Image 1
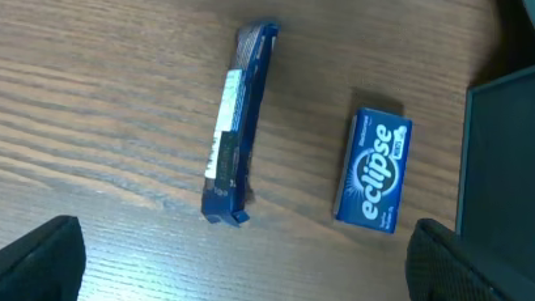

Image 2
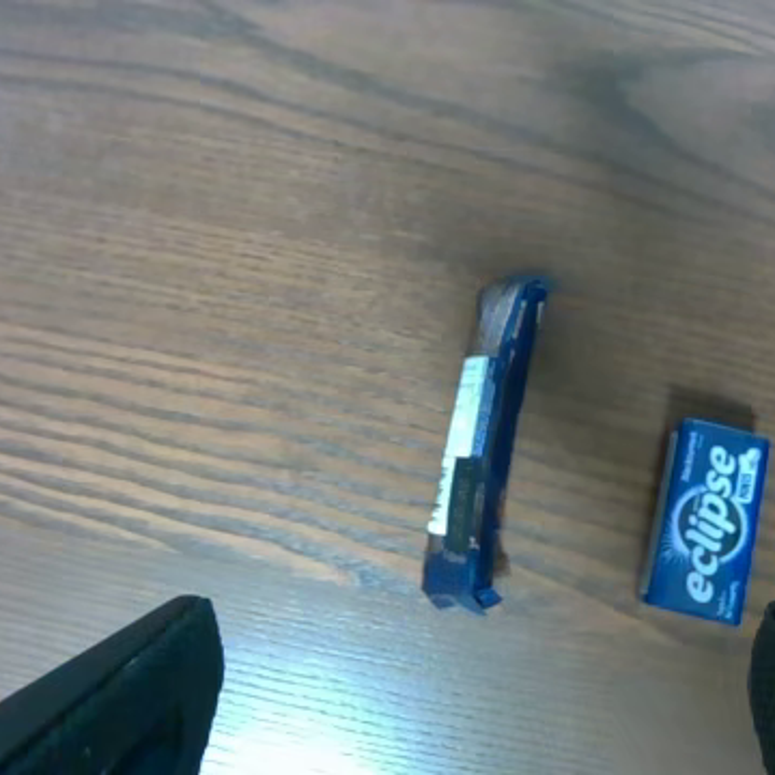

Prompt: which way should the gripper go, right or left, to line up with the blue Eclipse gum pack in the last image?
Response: right

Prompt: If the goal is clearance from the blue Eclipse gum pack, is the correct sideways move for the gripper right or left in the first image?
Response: left

